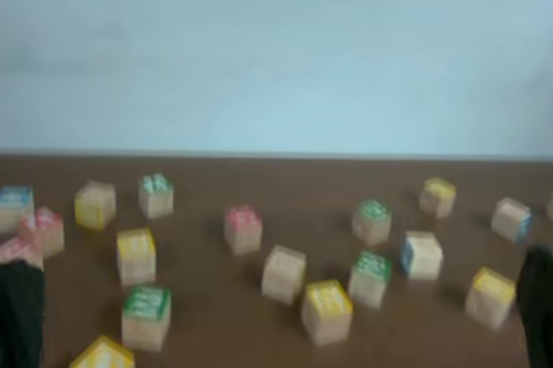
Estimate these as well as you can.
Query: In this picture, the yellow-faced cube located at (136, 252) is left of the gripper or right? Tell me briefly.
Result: Confirmed: left.
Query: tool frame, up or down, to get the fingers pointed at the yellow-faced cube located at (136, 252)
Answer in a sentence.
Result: Go down.
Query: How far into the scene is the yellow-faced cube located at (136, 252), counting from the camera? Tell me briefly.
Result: About 0.414 m from the camera.
